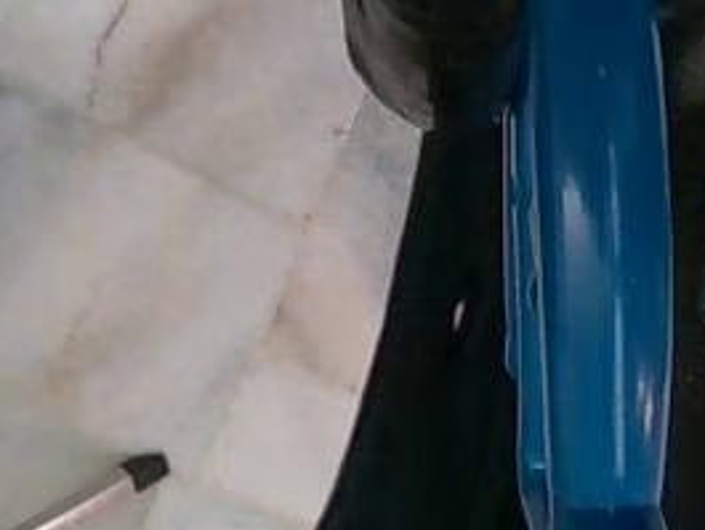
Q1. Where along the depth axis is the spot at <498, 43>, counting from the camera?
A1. Approx. 0.069 metres.

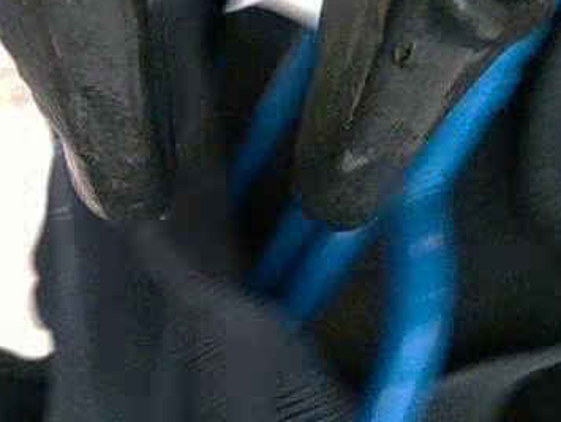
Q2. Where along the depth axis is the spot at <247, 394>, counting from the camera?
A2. Approx. 0.084 metres.

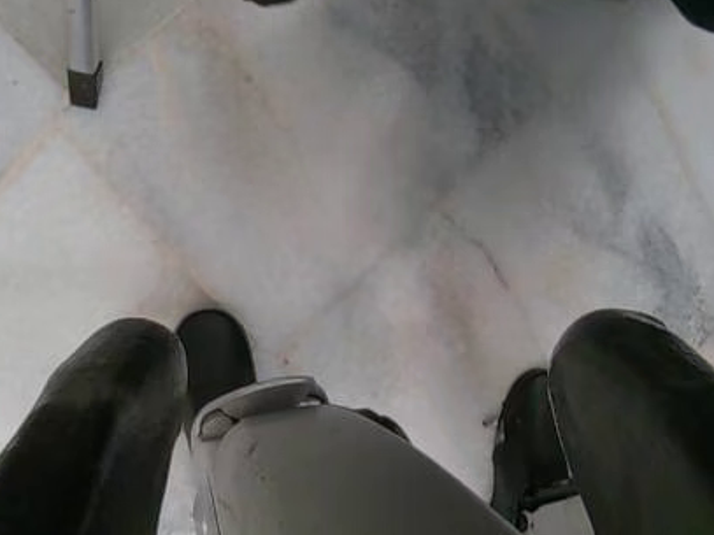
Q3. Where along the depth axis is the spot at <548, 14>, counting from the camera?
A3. Approx. 0.682 metres.

